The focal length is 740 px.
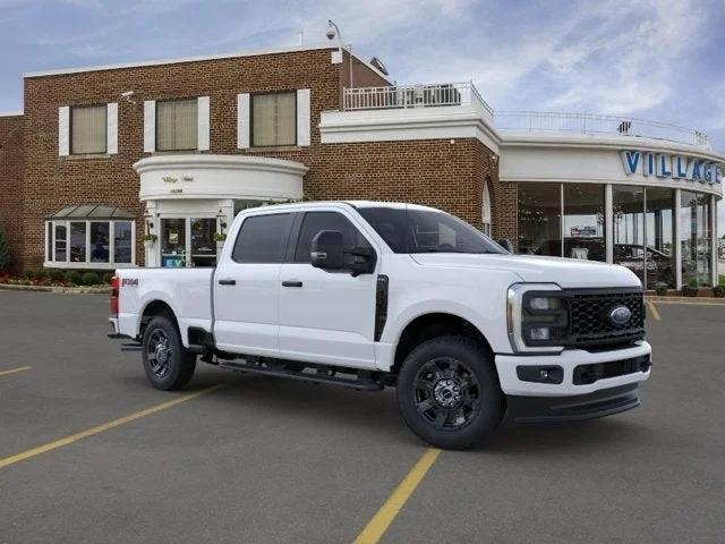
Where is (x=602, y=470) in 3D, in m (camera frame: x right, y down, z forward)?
(1.71, 1.42, 5.29)

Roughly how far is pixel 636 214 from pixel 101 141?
18851 mm

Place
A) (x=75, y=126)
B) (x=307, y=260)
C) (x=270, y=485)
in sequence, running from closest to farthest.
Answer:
(x=270, y=485), (x=307, y=260), (x=75, y=126)

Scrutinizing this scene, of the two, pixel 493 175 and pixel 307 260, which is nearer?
pixel 307 260

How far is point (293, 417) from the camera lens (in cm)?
701

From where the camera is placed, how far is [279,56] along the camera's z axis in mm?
23969

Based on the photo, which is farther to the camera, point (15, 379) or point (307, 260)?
point (15, 379)

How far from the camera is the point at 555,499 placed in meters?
4.67

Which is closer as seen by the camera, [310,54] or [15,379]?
[15,379]

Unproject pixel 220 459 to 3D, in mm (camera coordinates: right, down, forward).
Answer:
(-1067, 1407, 5551)

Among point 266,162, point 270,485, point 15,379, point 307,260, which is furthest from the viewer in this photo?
point 266,162

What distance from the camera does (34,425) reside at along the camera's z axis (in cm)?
667

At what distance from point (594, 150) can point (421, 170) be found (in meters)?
6.37

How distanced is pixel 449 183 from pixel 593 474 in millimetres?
16677

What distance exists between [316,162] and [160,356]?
15584mm

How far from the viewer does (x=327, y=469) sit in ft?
17.4

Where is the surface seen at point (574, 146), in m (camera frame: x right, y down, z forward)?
(6.88, -4.05, 23.95)

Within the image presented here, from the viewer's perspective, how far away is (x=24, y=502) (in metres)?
4.62

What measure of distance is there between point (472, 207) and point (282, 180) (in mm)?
5858

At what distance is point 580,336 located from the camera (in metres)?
5.56

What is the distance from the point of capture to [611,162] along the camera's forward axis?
80.0ft

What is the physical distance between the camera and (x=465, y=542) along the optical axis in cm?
398

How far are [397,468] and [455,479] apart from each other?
0.48 meters
